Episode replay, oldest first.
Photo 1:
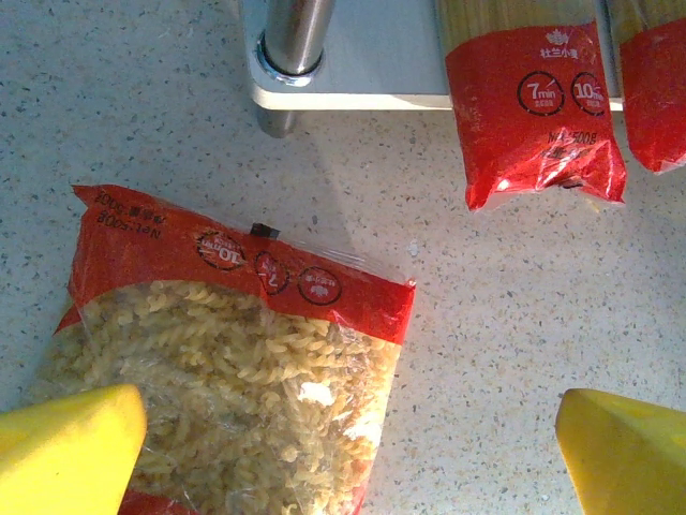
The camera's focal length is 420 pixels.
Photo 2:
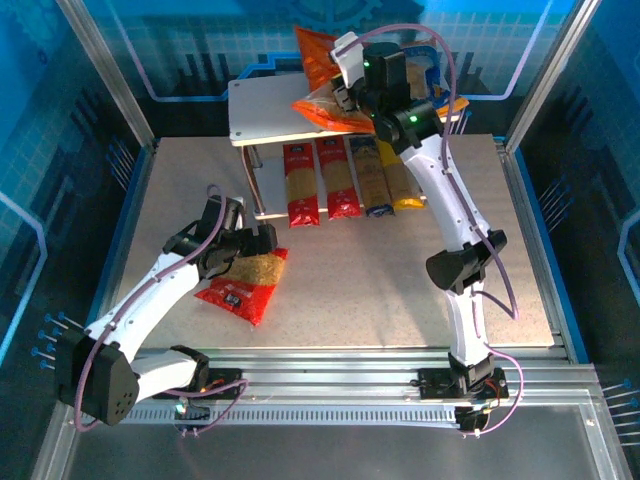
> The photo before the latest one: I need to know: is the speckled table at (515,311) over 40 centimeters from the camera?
nope
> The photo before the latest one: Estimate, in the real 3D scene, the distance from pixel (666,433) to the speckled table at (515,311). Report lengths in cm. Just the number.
21.2
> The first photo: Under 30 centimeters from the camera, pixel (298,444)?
yep
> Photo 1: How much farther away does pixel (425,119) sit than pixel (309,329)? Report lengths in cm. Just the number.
8.2
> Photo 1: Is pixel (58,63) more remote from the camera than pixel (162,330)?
yep
